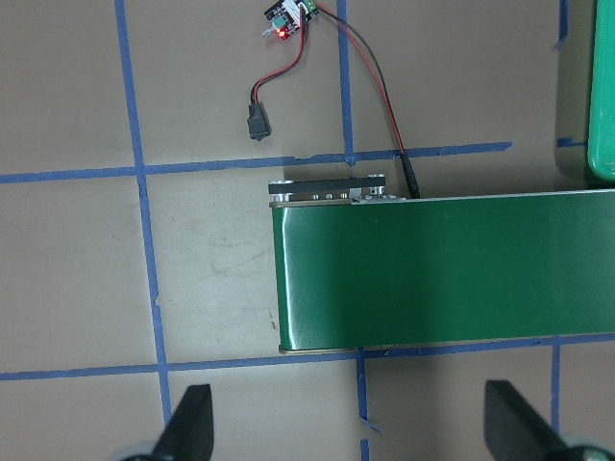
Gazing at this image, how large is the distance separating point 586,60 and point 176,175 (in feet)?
1.568

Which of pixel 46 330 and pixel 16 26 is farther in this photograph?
pixel 46 330

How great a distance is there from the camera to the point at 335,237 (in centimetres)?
44.5

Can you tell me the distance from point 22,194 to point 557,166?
61.6cm

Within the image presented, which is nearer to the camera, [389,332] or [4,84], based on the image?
[389,332]

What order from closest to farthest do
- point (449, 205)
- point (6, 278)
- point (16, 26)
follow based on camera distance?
1. point (449, 205)
2. point (16, 26)
3. point (6, 278)

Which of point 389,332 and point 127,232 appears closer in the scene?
point 389,332

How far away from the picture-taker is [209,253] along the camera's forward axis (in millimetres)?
523

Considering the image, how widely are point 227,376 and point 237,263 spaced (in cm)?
14.3

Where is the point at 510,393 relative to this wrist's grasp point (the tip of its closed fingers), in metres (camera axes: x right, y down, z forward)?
(0.047, -0.010, -0.028)

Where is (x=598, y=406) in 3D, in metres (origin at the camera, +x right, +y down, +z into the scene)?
(0.362, 0.219, 0.557)

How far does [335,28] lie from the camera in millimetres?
487

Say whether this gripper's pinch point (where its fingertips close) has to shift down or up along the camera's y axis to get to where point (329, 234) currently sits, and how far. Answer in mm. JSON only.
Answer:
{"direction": "up", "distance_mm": 55}

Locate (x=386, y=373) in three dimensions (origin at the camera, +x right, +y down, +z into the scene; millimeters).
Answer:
(94, 173, 546)

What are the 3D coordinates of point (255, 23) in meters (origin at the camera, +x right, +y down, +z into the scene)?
(-0.060, -0.228, 0.486)

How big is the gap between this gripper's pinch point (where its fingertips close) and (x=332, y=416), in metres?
0.431

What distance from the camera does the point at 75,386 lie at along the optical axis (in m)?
0.546

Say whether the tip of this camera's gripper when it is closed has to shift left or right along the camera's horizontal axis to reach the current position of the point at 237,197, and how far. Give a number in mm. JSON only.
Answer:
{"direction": "left", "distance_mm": 96}

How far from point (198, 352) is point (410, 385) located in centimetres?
26.3

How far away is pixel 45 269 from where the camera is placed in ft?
1.718

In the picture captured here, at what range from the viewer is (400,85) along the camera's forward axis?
49.8 cm

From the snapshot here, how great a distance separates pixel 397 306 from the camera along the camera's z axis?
17.91 inches

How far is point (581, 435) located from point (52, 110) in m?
0.748

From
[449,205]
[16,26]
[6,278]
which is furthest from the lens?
[6,278]

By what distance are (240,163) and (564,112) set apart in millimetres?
372

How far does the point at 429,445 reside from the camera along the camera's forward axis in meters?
0.561

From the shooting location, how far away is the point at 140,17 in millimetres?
483
